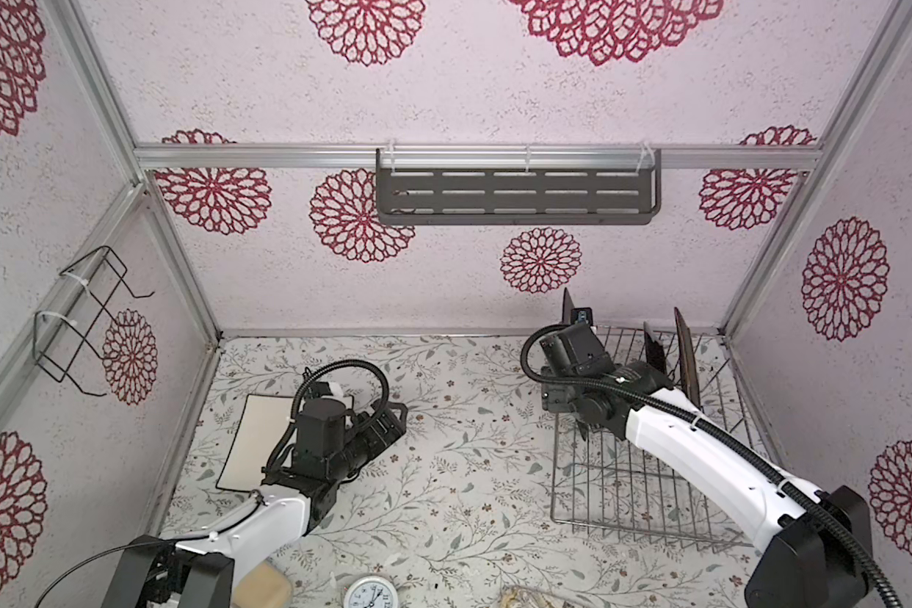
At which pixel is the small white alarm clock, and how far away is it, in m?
(371, 606), 0.819 m
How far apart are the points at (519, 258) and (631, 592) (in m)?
0.67
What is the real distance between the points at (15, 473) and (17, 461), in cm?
1.5
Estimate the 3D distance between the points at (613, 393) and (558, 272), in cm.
63.7
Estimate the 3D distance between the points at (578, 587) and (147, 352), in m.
0.88
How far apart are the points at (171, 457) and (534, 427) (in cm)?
72.3
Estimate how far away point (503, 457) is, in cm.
103.5
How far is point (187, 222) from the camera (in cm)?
105.6
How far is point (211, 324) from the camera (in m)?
1.23
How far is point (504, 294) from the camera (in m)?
1.22
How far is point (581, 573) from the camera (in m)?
0.90
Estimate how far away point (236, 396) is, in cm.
112.8
